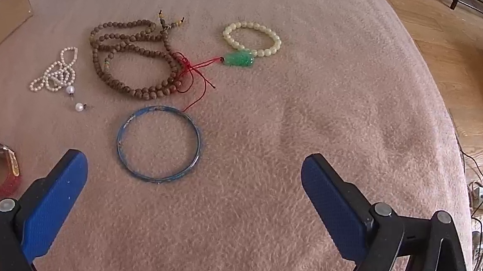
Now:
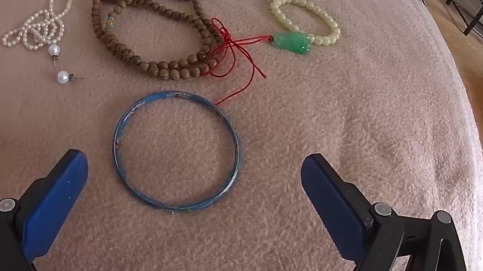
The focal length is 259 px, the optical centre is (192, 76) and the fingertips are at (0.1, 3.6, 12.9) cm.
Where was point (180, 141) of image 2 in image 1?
[160, 137]
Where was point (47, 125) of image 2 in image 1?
[72, 140]
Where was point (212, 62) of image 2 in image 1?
[178, 83]
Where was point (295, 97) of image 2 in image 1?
[240, 98]
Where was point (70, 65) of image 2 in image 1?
[83, 98]
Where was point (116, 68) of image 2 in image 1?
[115, 97]
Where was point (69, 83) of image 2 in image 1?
[84, 111]
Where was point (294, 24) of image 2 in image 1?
[241, 44]
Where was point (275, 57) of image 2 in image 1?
[226, 72]
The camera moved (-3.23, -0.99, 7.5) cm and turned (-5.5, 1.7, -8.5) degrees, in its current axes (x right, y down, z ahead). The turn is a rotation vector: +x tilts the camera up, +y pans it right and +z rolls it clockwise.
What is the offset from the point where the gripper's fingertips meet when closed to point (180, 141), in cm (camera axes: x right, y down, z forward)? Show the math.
Same point in image 1: (160, 137)
Lens distortion: small
Without the rotation = (160, 137) rotated by (5.5, -1.7, 8.5) degrees = (146, 106)
Parallax in y = 106 - 141 = -35 px
Pixels from centre = 106 - 76 = 30 px
Depth = (focal length × move down - pixels from centre × move ahead) / parallax = (259 × (-0.99) - 30 × 7.5) / (-35) = (-256.41 - 225) / (-35) = -481.41 / (-35) = 13.8 cm
Right of the camera = (x - centre x) × depth / focal length = (180 - 192) × 13.8 / 259 = -0.6 cm
Down from the camera = (y - centre y) × depth / focal length = (141 - 76) × 13.8 / 259 = 3.5 cm
Offset = (right, down, depth) - fingertips = (-0.6, 3.5, 13.8) - (0.1, 3.6, 12.9) = (-0.7, -0.1, 0.9) cm
If I closed now, would that point be between the fingertips? maybe
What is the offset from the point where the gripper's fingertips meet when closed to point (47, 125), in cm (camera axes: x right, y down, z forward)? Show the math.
Same point in image 1: (72, 140)
Lens distortion: significant, but it mostly cancels in the depth
Without the rotation = (72, 140) rotated by (5.5, -1.7, 8.5) degrees = (58, 96)
Parallax in y = 96 - 125 = -29 px
Pixels from centre = 96 - 76 = 20 px
Depth = (focal length × move down - pixels from centre × move ahead) / parallax = (259 × (-0.99) - 20 × 7.5) / (-29) = (-256.41 - 150) / (-29) = -406.41 / (-29) = 14.0 cm
Right of the camera ≈ -8.9 cm
Down from the camera ≈ 3.0 cm
Offset = (right, down, depth) - fingertips = (-8.9, 3.0, 14.0) - (0.1, 3.6, 12.9) = (-9.0, -0.6, 1.1) cm
If I closed now, would that point be between the fingertips? no
